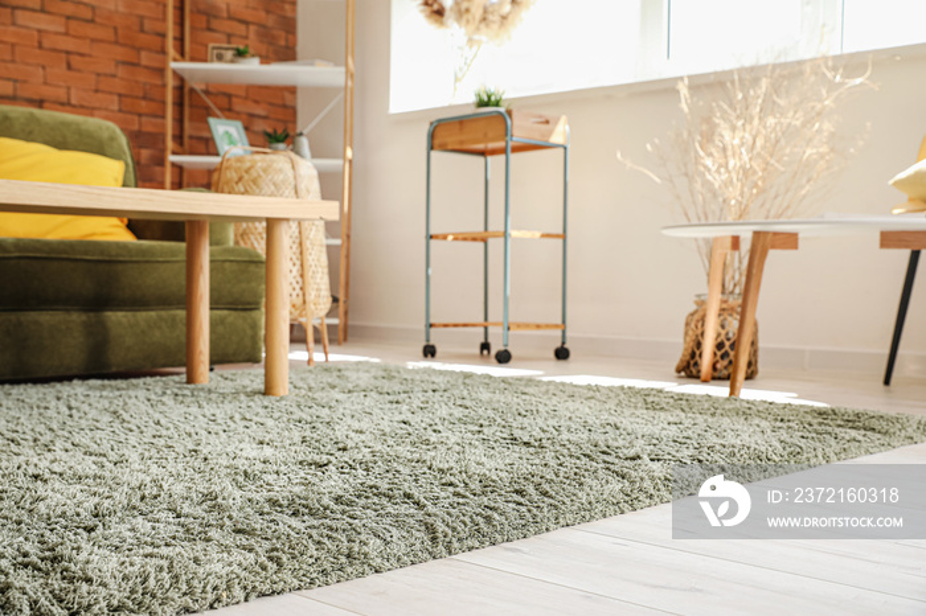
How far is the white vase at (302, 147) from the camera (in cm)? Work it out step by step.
Edges: (301, 131), (308, 159)
Actual size ≈ 13.3 cm
Apparent size = √((308 − 301)² + (159 − 131)²) = 29 px
Focal length ≈ 950 px
Depth = focal length × actual size ÷ apparent size = 950 × 13.3 ÷ 29 = 435.7 cm
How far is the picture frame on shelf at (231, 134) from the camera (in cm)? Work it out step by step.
Edges: (207, 117), (250, 152)
Actual size ≈ 25.9 cm
Apparent size = √((250 − 207)² + (152 − 117)²) = 55 px
Depth = focal length × actual size ÷ apparent size = 950 × 25.9 ÷ 55 = 447.4 cm
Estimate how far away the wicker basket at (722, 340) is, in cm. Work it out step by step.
Edges: (724, 294), (723, 379)
Actual size ≈ 26.7 cm
Apparent size = √((724 − 723)² + (379 − 294)²) = 85 px
Depth = focal length × actual size ÷ apparent size = 950 × 26.7 ÷ 85 = 298.4 cm
